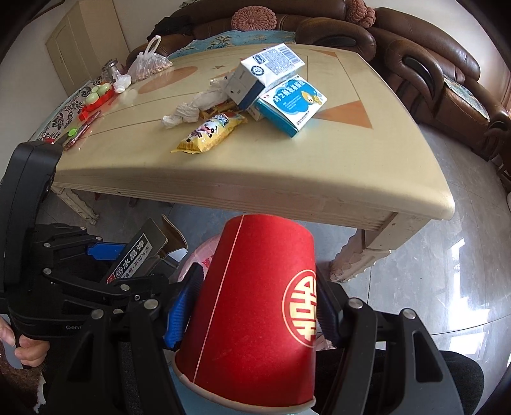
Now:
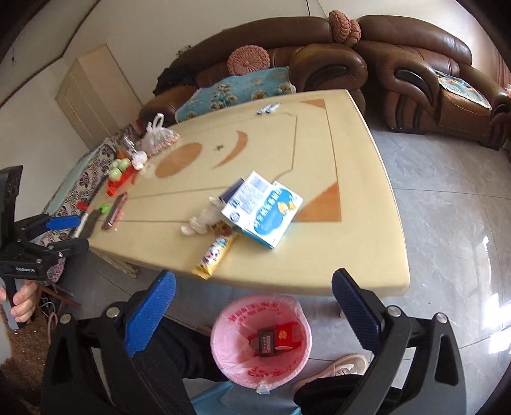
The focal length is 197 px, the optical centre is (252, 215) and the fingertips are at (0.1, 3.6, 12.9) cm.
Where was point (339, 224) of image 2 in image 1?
[370, 130]
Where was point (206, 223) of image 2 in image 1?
[200, 107]
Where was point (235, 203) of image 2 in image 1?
[260, 59]
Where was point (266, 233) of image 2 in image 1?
[289, 112]
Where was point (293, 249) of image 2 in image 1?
[320, 141]
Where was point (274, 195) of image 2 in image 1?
[296, 83]
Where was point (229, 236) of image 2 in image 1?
[232, 118]
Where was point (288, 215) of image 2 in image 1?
[313, 106]
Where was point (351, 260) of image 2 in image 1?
[392, 163]
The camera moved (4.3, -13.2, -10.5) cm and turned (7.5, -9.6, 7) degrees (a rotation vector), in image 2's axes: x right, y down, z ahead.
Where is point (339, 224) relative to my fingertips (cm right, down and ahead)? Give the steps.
In image 1: (370, 130)
Lens distortion: too large to triangulate
Depth by eye ≈ 31.9 cm
Right of the camera ≈ 15.0 cm
Down from the camera ≈ 1.5 cm
Offset = (right, down, depth) − fingertips = (15.0, 1.5, 31.9) − (0.1, 3.6, 12.9) = (14.9, -2.1, 19.0) cm
Would closing now pinch that exact spot? no
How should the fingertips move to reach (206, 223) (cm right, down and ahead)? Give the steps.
In image 1: (200, 107)
Lens distortion: too large to triangulate
Depth by eye ≈ 38.0 cm
Right of the camera ≈ -9.1 cm
Down from the camera ≈ 1.6 cm
Offset = (right, down, depth) − fingertips = (-9.1, 1.6, 38.0) − (0.1, 3.6, 12.9) = (-9.2, -2.0, 25.1) cm
Would closing now pinch that exact spot? no
